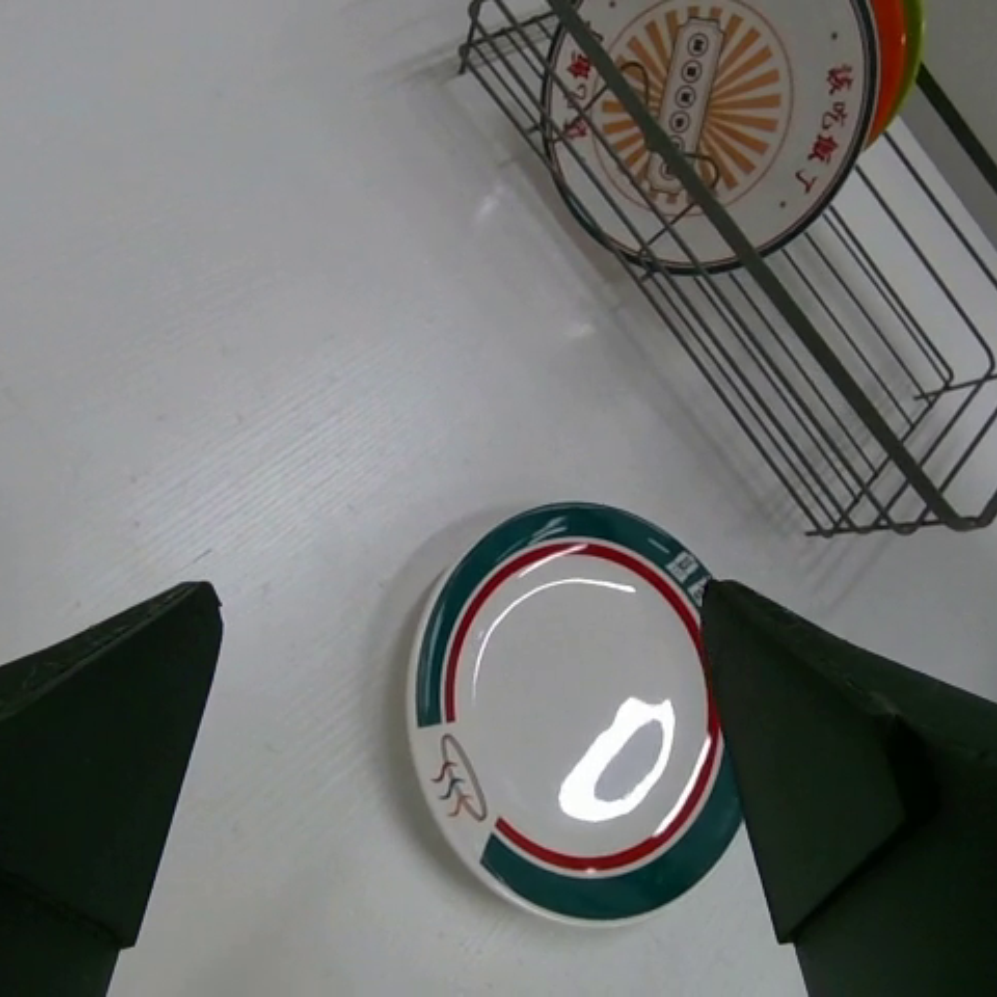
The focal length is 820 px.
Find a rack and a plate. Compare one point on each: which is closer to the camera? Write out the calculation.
Rack: pixel (892, 374), depth ≈ 58.7 cm
Plate: pixel (570, 752), depth ≈ 39.5 cm
Compare the depths: 39.5 < 58.7
Closer: plate
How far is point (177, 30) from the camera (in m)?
0.42
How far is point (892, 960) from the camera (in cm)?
8.1
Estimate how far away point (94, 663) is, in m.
0.10
